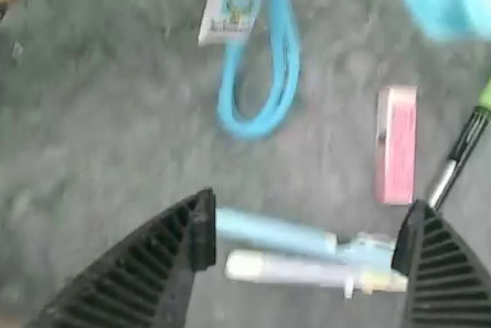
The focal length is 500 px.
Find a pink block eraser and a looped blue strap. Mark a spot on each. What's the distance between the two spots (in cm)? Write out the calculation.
Pink block eraser: at (395, 144), depth ≈ 26.3 cm
Looped blue strap: at (260, 70), depth ≈ 26.1 cm
Difference in the image plane ≈ 8.1 cm
Depth difference = 26.3 − 26.1 = 0.2 cm
Distance = √(difference in the image plane² + depth difference²) = √(8.1² + 0.2²) = 8.1 cm
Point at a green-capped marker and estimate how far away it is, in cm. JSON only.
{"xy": [476, 125], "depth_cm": 28.5}
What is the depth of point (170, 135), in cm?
24.8
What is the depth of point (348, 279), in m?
0.264
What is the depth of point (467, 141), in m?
0.283
